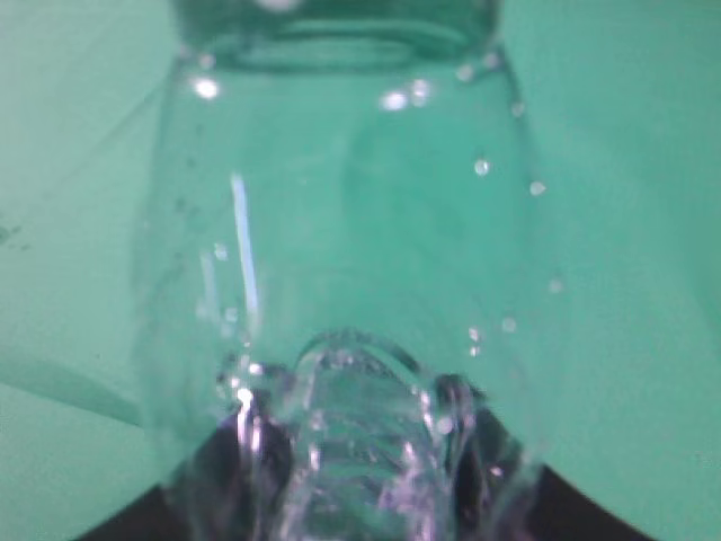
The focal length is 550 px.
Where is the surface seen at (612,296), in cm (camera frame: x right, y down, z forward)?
(9.8, 1.8, 21.9)

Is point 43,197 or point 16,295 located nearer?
point 16,295

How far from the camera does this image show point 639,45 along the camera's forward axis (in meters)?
0.343

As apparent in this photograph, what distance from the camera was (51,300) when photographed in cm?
26.2

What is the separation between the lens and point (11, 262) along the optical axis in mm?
283

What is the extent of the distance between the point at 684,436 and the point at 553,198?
4.80 inches

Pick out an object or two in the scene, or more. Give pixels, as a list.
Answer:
- bottle (338, 225)

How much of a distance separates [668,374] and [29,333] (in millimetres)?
261

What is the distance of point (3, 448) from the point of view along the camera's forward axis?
210 millimetres

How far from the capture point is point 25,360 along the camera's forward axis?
0.783 ft

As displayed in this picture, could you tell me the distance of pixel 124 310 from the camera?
25.4 centimetres

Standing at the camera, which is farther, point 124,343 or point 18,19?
point 18,19

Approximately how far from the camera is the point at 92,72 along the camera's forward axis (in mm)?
420

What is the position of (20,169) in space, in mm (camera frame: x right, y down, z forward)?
(-209, -49, 341)

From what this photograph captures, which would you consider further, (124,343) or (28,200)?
(28,200)

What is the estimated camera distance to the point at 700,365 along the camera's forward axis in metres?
0.193

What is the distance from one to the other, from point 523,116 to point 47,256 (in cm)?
26.3

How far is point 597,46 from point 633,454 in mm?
267
